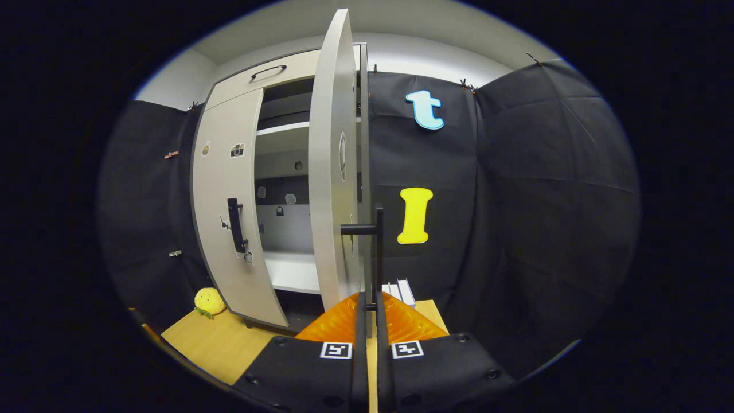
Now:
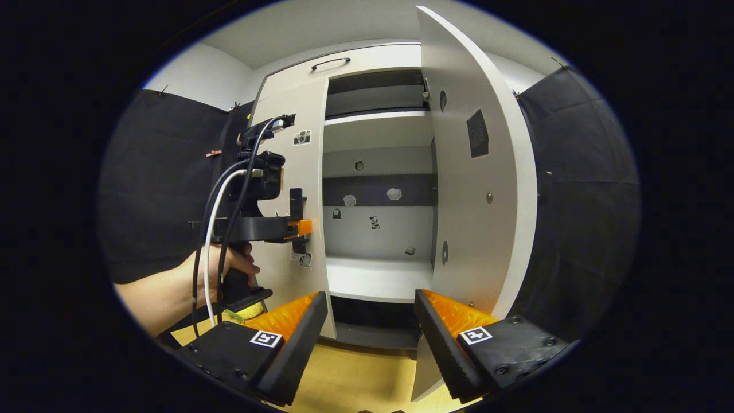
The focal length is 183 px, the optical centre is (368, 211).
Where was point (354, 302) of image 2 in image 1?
[303, 293]
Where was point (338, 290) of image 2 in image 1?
[281, 284]
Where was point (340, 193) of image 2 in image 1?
[282, 192]
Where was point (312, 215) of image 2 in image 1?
[247, 220]
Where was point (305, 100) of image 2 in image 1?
[241, 112]
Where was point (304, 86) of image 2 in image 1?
[242, 97]
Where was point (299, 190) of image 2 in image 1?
[235, 200]
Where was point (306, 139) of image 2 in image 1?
[240, 151]
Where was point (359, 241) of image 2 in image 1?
[300, 236]
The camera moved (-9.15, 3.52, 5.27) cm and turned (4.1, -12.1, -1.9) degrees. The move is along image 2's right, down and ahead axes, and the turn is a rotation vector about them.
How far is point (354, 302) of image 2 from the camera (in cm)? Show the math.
Same point in image 1: (303, 293)
Lens distortion: too large to triangulate
Estimated depth: about 63.4 cm
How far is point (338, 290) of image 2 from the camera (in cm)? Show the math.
Same point in image 1: (281, 284)
Lens distortion: too large to triangulate
Estimated depth: about 41.4 cm
